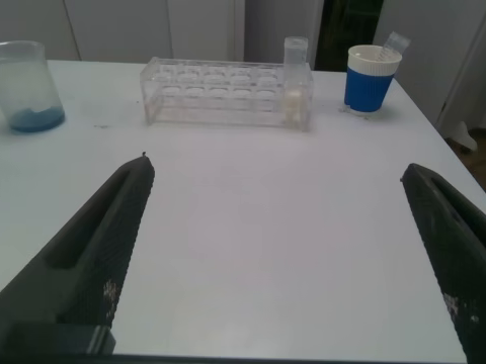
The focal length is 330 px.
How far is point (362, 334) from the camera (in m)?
0.250
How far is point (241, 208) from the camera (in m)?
0.351
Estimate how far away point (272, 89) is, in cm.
46.0
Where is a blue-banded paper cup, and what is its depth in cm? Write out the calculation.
Position in the image: (371, 72)
Endpoints: (370, 112), (375, 45)
Span in pixels = sqrt((375 - 370)^2 + (112 - 45)^2) = 67 px
Physical span ≈ 10.2 cm
Depth = focal length * physical span / span in pixels = 330 * 10.2 / 67 = 50.2 cm
